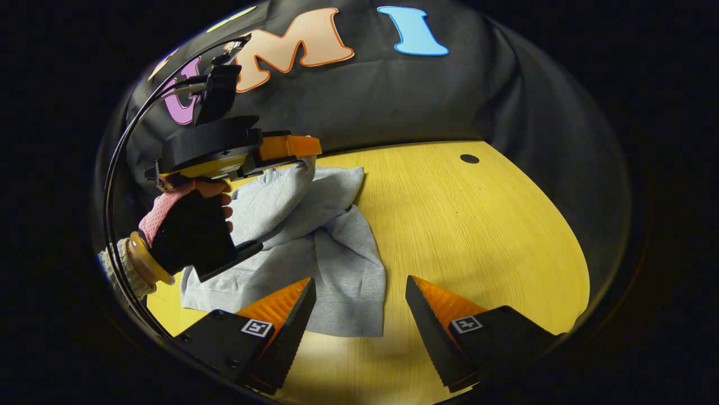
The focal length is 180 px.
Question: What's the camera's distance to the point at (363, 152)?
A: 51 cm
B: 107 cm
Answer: A: 51 cm

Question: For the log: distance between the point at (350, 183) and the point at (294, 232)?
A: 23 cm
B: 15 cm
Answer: B: 15 cm

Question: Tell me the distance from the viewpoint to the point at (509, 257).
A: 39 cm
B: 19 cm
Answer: B: 19 cm

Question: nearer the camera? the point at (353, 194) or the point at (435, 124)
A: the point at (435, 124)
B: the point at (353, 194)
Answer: B: the point at (353, 194)

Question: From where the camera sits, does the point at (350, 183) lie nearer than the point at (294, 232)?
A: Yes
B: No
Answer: B: No

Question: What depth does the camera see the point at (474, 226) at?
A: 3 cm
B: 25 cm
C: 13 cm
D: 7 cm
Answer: B: 25 cm

